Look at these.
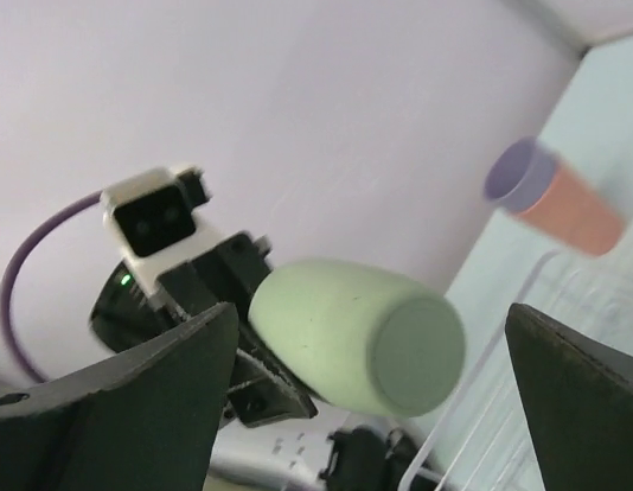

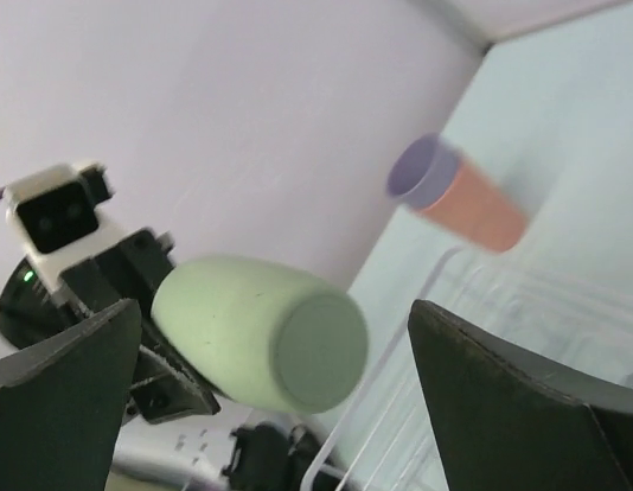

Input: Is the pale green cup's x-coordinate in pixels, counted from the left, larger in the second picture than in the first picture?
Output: No.
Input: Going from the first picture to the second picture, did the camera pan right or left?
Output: Right.
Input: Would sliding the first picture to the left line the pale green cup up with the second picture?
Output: Yes.
